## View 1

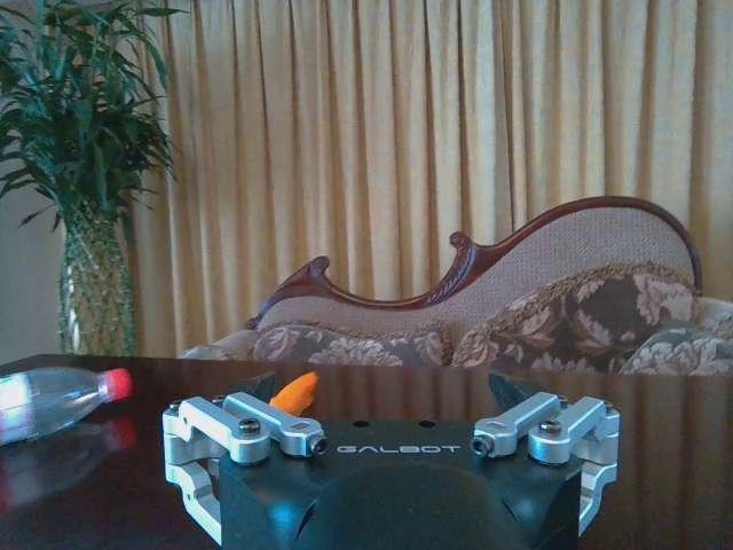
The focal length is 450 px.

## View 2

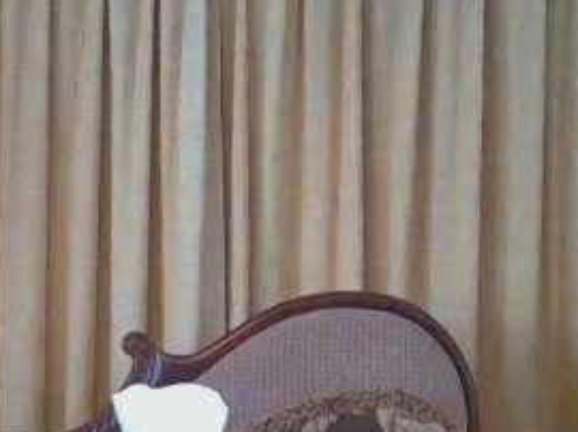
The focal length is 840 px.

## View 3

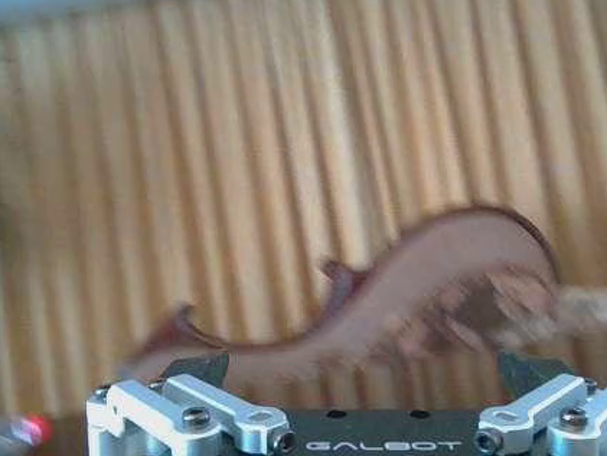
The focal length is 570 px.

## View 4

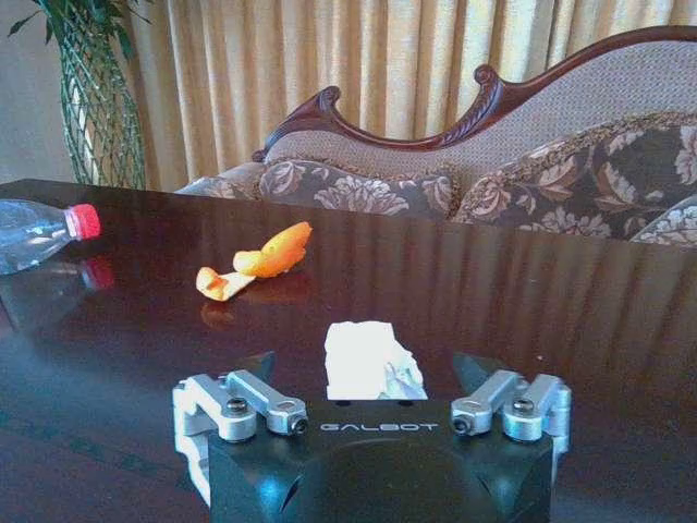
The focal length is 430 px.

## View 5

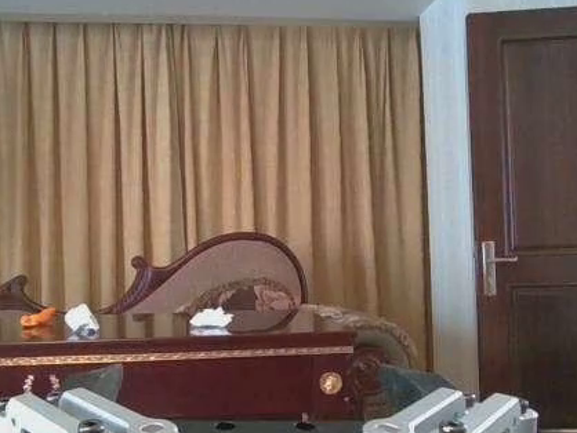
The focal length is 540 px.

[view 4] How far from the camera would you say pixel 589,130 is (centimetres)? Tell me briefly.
It's 121 centimeters away.
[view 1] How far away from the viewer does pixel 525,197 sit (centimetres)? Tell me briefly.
About 214 centimeters.
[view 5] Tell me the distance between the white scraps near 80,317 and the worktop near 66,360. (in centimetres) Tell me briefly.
Estimated: 11 centimeters.
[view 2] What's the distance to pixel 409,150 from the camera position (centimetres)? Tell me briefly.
It's roughly 269 centimeters from the lens.
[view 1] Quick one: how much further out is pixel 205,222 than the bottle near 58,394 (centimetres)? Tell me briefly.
Pixel 205,222 is 208 centimeters farther back.
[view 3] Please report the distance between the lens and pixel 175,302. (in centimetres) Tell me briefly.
266 centimeters from the camera.
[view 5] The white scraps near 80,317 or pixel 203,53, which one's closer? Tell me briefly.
It looks like the white scraps near 80,317 is nearer.
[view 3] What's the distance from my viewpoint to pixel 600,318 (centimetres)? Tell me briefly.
Its depth is about 143 centimeters.
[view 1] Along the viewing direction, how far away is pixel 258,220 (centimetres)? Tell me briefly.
Somewhere near 246 centimeters.
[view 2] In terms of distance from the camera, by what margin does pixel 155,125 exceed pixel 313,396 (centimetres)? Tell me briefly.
That's about 65 centimeters.
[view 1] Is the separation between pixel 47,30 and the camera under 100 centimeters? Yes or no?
No.
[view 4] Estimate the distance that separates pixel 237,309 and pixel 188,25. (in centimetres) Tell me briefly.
Around 241 centimeters, point to point.
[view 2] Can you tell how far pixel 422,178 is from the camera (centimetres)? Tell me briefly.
It's 271 centimeters away.
